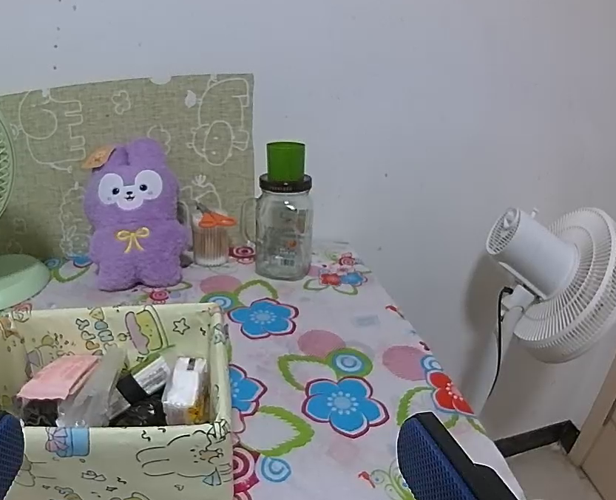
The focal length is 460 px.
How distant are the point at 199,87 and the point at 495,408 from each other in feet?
3.471

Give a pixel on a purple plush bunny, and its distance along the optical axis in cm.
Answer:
[132, 216], 58.1 cm

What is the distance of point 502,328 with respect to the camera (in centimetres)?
77.2

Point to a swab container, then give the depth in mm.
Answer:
(211, 241), 662 mm

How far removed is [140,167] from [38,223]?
219 millimetres

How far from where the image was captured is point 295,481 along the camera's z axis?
12.63 inches

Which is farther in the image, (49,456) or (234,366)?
(234,366)

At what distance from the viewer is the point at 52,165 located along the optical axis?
24.85 inches

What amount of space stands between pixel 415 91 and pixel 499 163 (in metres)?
0.229

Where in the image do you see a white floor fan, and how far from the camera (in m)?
[561, 283], 0.703 m

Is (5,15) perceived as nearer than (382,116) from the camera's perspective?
Yes

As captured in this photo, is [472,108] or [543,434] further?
[543,434]

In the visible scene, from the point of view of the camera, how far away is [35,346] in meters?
0.345

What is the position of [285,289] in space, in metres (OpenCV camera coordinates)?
(-0.030, 0.053, 0.621)

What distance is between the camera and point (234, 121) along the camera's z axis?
684mm

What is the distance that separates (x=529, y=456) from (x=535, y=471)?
0.063 m

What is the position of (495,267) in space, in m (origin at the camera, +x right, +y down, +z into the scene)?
(0.400, 0.030, 0.912)

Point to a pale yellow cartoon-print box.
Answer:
(138, 462)

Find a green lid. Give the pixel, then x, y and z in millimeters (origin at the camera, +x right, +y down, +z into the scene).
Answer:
(286, 159), at (-26, -118, 592)

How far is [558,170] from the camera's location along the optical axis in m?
0.868

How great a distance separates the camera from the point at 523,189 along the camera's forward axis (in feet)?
2.819

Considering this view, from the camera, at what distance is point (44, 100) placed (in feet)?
1.941
